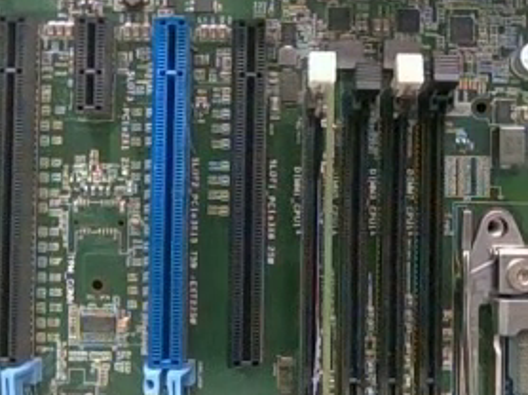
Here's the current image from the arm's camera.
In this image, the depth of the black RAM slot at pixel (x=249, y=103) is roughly 20.0 centimetres.
